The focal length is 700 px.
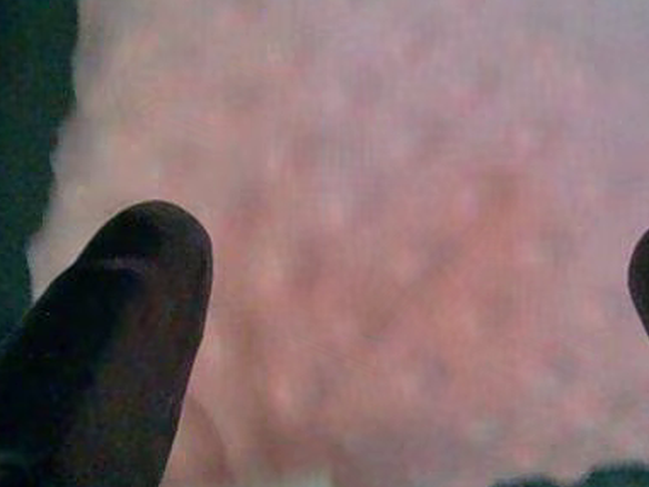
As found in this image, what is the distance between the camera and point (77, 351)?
0.070m

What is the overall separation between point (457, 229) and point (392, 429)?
4.1cm

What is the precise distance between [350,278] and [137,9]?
0.283 feet

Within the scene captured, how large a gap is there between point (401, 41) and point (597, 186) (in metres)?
0.051

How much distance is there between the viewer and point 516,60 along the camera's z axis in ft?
0.465

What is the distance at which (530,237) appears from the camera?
134 mm

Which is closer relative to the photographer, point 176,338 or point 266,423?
point 176,338

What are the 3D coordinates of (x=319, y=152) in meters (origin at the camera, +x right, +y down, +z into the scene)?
(-0.001, -0.018, 0.141)

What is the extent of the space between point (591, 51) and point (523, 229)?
4.2 cm

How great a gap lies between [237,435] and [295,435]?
0.036 feet

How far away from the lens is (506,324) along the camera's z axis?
134 mm

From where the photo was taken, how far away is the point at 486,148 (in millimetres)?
137

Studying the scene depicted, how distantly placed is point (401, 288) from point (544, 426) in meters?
0.040

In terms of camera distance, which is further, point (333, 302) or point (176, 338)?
point (333, 302)

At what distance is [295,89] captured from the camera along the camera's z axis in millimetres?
146

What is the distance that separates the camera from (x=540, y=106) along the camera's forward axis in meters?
0.138

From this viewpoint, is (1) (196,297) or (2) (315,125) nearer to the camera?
(1) (196,297)

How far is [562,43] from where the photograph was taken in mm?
142

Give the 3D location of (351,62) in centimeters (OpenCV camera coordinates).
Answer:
(0.6, -3.9, 14.6)

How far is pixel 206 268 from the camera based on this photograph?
104 mm

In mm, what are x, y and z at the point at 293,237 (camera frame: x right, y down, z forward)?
(-6, -1, 138)
